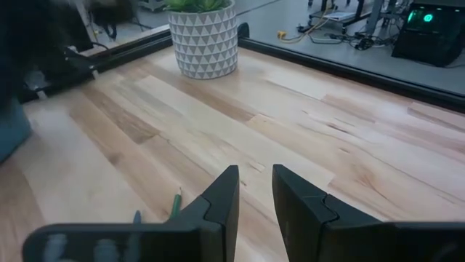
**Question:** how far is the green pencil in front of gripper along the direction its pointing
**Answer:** About 12.9 cm.

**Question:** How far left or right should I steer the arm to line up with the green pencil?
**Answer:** From here, 7.4 cm left.

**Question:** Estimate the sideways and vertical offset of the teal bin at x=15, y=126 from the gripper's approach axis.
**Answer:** It's 33.3 cm left and 5.8 cm down in the gripper's frame.

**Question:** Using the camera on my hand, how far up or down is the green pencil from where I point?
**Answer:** The green pencil is 10.8 cm down.

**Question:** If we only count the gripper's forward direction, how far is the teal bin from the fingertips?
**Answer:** Roughly 22.9 cm ahead of the tips.

